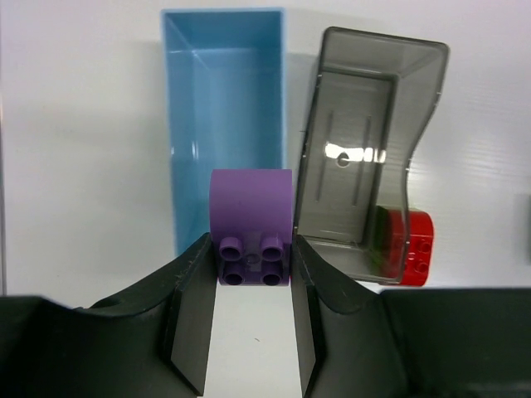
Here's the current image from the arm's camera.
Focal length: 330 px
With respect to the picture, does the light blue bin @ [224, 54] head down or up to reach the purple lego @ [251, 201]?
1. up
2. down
2. down
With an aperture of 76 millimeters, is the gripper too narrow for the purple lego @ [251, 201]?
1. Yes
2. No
2. No
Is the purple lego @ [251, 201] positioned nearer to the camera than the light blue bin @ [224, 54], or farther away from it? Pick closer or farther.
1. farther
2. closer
2. closer
